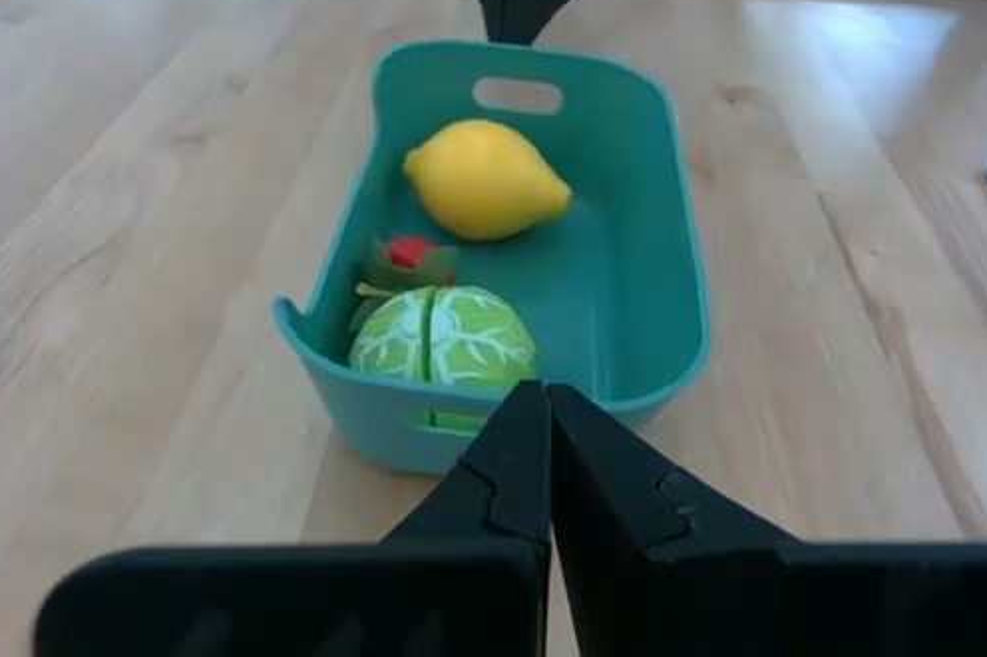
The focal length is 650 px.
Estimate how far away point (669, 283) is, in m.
0.19
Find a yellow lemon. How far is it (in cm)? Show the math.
Location: (486, 178)
Edges: (444, 127), (522, 231)
Apparent size = √((522 - 444)² + (231 - 127)²) = 130 px
True size ≈ 4.7 cm
Distance = focal length · true size / apparent size = 650 · 4.7 / 130 = 23.5 cm
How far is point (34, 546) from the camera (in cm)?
16.5
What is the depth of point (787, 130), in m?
0.34
